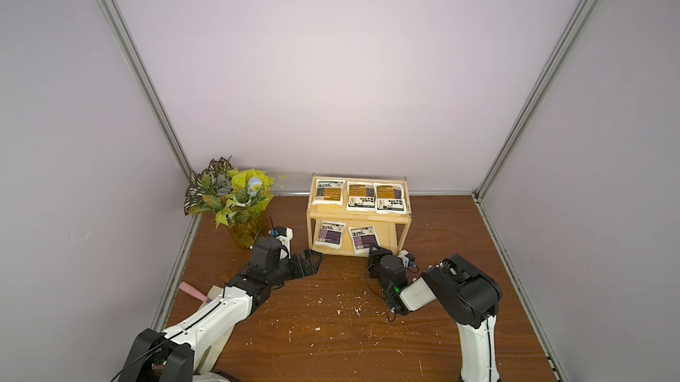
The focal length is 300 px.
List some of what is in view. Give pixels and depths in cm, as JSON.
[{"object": "amber transparent plastic vase", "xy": [246, 228], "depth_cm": 107.9}, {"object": "artificial green leafy plant", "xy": [225, 192], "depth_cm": 100.7}]
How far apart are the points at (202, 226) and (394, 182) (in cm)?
74.7
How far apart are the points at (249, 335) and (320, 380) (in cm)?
24.1
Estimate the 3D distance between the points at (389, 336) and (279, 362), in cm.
32.5
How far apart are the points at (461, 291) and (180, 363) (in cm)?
49.5
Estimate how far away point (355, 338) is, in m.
0.863
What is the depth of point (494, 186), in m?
1.198
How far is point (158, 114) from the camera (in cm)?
96.1
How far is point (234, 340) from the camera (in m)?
0.865
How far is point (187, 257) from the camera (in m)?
1.067
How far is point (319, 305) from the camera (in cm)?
93.3
